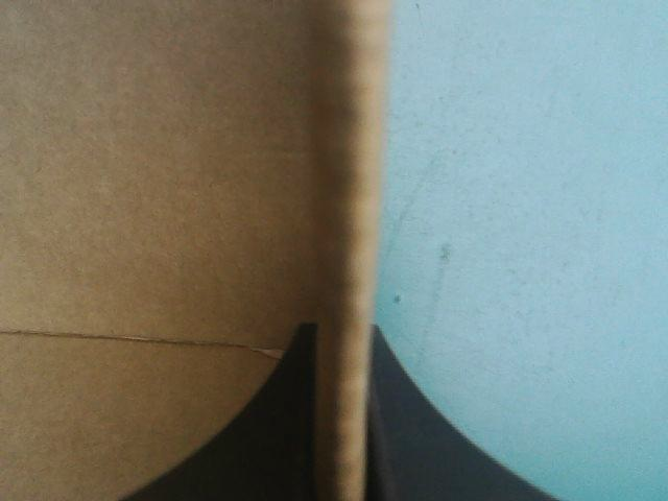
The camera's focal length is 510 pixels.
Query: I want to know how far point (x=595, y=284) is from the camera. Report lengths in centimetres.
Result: 29.6 cm.
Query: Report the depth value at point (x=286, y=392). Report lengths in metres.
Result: 0.088 m.
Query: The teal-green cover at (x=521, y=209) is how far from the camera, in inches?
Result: 11.8 in.
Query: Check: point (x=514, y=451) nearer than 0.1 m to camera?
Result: Nope.
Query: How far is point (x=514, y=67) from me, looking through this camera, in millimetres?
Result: 302 mm.
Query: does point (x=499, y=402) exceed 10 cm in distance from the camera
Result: Yep.
